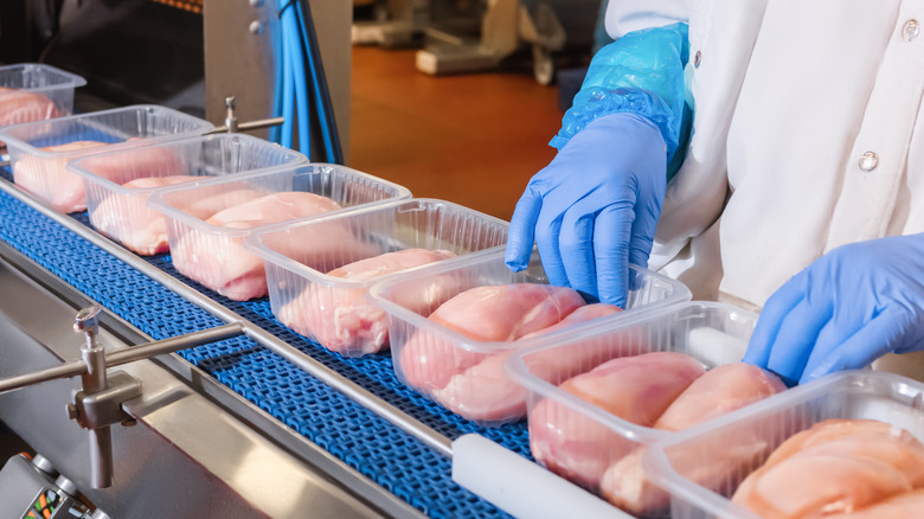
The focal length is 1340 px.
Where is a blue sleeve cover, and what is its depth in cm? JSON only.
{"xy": [636, 84], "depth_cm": 115.4}
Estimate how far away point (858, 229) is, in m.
1.050
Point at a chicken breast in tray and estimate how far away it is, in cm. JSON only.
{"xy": [232, 254], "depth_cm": 105.6}
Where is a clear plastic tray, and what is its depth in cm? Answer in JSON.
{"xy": [479, 351], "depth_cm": 88.3}
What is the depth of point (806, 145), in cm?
106.5
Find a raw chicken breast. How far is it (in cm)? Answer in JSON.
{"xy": [508, 393], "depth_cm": 89.3}
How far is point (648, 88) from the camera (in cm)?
115.0
